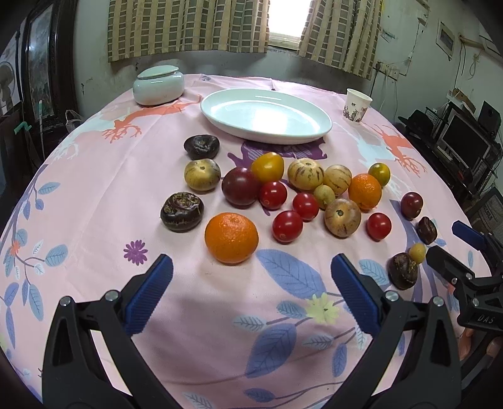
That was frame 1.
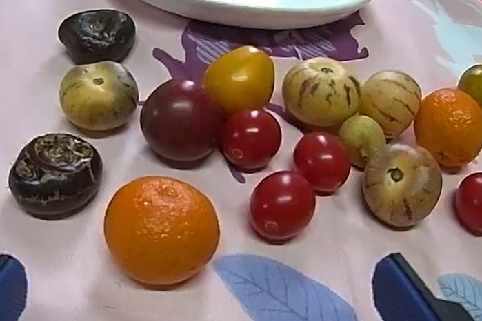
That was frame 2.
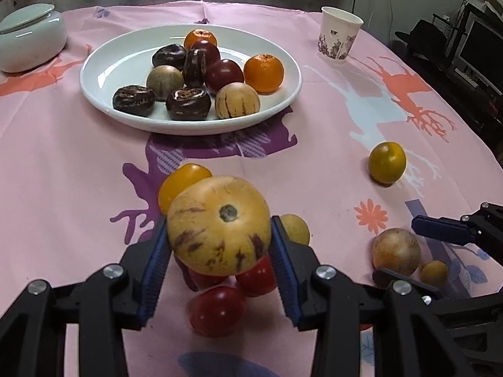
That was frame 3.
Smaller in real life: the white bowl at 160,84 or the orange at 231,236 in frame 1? the orange
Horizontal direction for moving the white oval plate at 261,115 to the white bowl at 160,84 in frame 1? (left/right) left
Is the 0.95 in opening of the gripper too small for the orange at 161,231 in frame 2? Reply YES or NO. YES
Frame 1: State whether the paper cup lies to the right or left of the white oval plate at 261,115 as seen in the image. right
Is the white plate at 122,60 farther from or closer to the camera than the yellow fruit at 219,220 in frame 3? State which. farther
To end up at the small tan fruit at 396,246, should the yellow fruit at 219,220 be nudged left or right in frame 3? right
